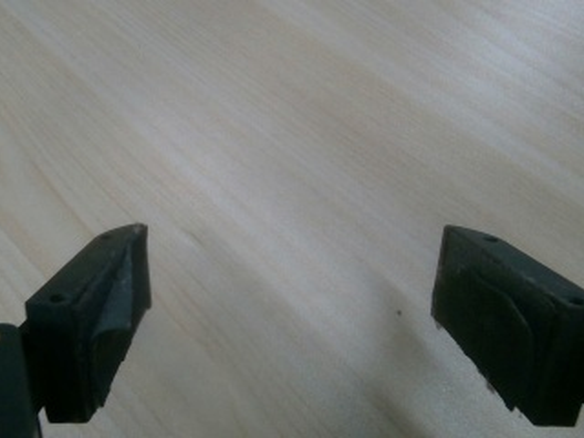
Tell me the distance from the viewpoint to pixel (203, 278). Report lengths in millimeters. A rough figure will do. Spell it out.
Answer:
one hundred twenty-four millimetres
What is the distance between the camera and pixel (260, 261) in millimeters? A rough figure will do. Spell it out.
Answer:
one hundred twenty-seven millimetres
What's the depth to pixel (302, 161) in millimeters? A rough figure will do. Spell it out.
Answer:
one hundred forty-three millimetres
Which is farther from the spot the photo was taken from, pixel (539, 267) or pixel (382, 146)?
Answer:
pixel (382, 146)
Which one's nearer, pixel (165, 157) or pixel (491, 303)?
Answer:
pixel (491, 303)
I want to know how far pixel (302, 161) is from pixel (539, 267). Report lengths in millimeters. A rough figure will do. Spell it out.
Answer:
eighty-four millimetres
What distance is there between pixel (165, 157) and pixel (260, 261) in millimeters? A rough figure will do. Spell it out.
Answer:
fifty-three millimetres
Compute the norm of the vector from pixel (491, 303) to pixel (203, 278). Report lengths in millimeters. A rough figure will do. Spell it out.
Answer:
eighty millimetres
